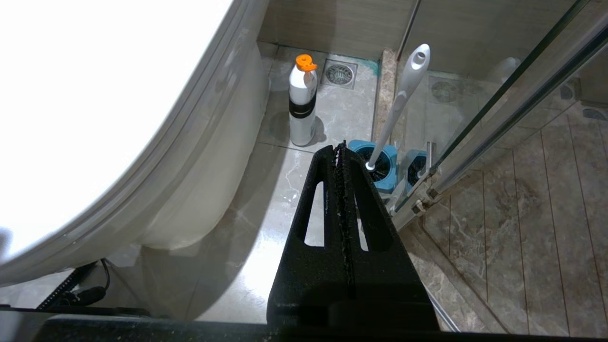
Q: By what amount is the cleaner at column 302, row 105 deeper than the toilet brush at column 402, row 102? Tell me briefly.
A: 21.4 cm behind.
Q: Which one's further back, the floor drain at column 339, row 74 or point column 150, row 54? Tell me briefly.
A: The floor drain at column 339, row 74 is farther.
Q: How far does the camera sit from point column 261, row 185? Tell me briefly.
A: 73.7 cm from the camera.
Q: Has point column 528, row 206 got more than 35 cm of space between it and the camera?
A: yep
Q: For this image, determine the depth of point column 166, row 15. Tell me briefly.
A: It's about 39.9 cm away.
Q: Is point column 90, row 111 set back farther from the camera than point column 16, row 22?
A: nope
